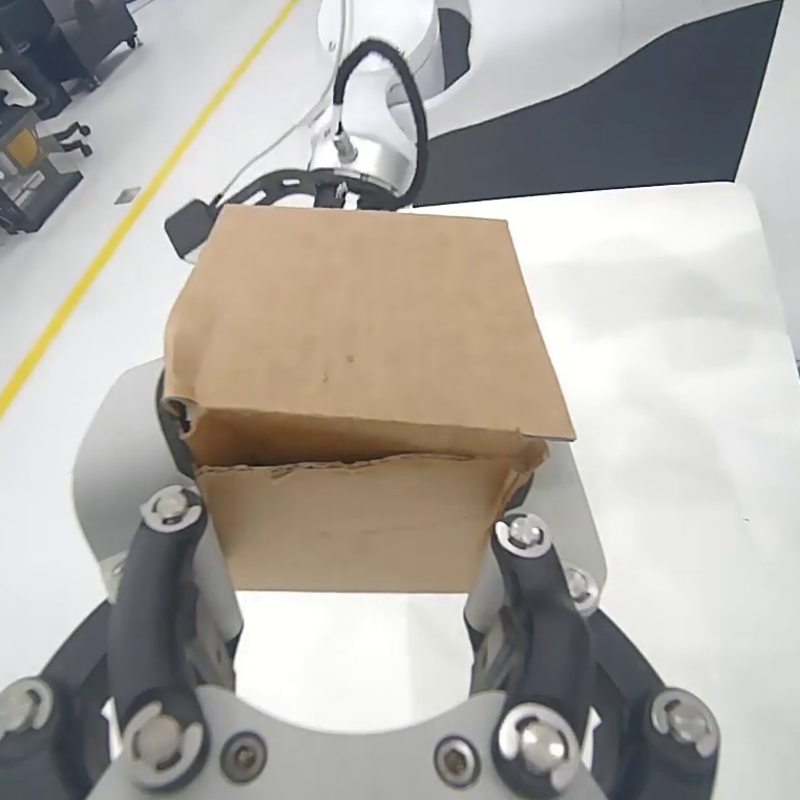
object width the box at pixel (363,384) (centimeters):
8
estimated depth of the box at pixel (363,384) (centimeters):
10
